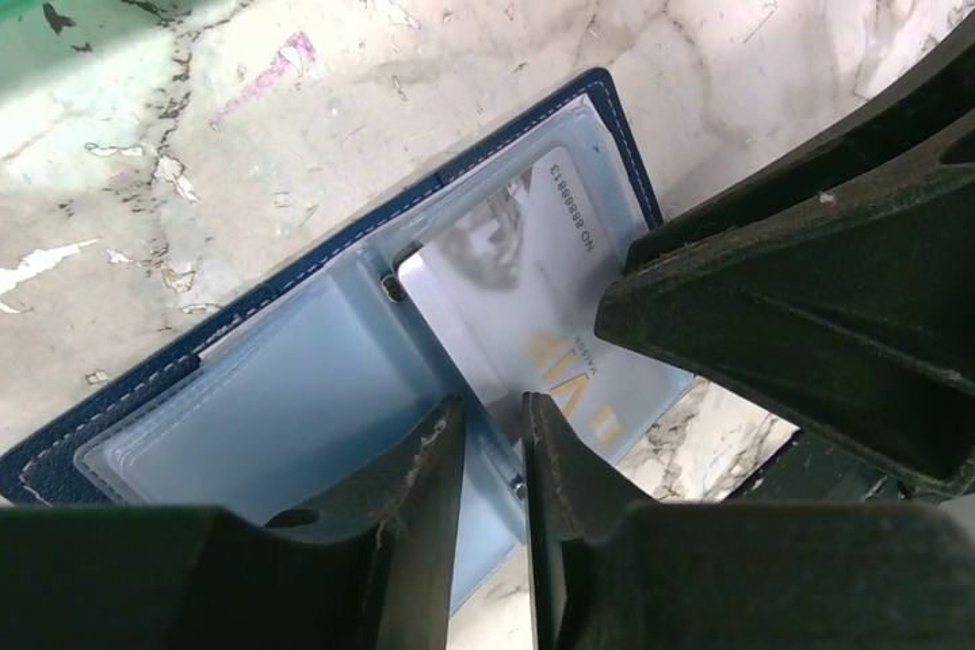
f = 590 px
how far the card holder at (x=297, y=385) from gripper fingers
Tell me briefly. The distance from the fingertips to the card holder at (x=297, y=385) is 4.8 cm.
